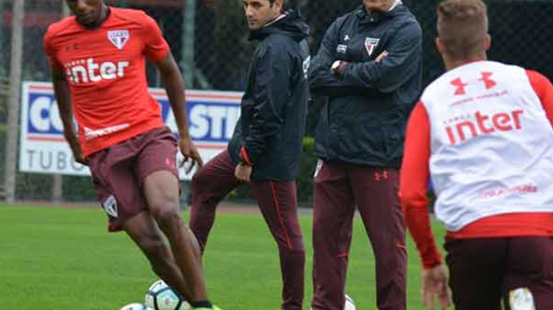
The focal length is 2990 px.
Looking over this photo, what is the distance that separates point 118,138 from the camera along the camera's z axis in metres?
16.2

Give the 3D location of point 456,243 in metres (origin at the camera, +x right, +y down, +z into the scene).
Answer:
(0.68, 0.34, 11.41)

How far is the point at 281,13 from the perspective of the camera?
1814 cm

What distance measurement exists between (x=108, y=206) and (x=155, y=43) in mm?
1004

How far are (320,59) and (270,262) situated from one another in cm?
833

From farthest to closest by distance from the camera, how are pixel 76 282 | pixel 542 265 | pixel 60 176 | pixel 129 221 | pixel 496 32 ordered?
pixel 496 32
pixel 60 176
pixel 76 282
pixel 129 221
pixel 542 265

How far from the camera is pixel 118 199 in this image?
52.3 feet

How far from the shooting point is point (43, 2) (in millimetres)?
39721

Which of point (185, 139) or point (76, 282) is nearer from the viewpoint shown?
point (185, 139)

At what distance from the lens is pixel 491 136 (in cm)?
1123

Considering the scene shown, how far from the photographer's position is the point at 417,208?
1126 cm

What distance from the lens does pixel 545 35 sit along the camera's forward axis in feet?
143

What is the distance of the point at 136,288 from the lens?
21212mm

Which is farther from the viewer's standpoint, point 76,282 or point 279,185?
point 76,282

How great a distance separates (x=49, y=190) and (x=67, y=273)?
51.9 ft

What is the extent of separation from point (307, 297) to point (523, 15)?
25.9 meters

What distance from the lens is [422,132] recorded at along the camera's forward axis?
1144 centimetres

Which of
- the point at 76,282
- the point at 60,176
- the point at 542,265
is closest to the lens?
the point at 542,265

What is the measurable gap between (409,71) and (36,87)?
63.2ft

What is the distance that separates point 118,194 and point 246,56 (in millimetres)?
29820

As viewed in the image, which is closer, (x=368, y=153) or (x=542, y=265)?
(x=542, y=265)

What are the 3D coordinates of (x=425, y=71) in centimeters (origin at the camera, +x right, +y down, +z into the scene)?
(218, -122, 4377)

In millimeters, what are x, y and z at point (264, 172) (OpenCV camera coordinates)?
(-75, 105, 18172)
